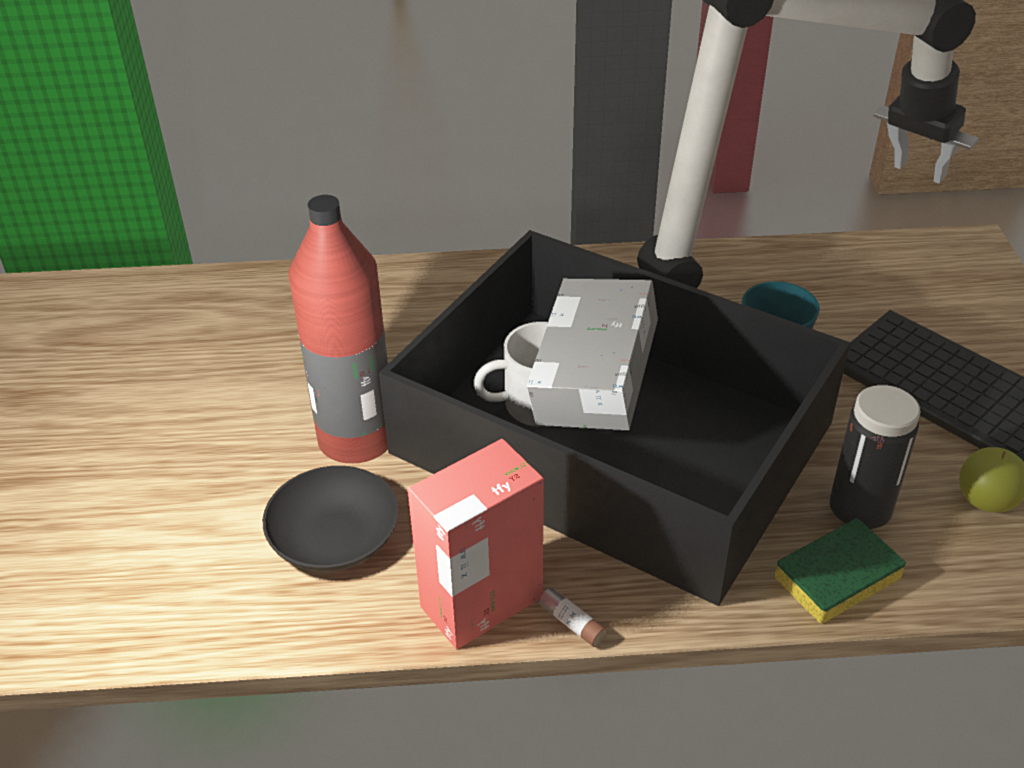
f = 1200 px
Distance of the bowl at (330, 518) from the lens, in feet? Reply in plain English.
Approximately 4.1 feet.
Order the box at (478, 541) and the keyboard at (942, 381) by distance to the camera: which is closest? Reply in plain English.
The nearer one is the box.
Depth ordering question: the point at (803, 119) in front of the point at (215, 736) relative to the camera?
No
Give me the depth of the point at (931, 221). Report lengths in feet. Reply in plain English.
Around 10.7 feet.
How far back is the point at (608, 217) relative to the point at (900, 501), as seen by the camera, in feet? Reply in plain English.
Something like 5.3 feet.
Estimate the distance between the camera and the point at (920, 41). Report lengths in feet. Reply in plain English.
Somewhere near 4.3 feet.
